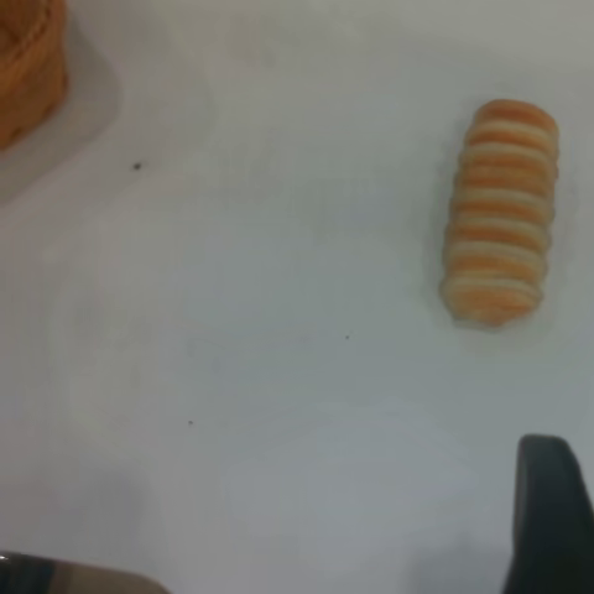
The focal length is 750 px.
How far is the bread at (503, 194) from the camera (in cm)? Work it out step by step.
Physical span ≈ 14.0 cm
Opposite edges: (486, 325), (516, 102)
Apparent span = √((516 − 486)² + (325 − 102)²) = 225 px
Distance = focal length × physical span / apparent span = 750 × 14.0 / 225 = 46.7 cm
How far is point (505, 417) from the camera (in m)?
0.442
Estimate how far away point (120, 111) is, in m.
0.496
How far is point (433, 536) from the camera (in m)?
0.421
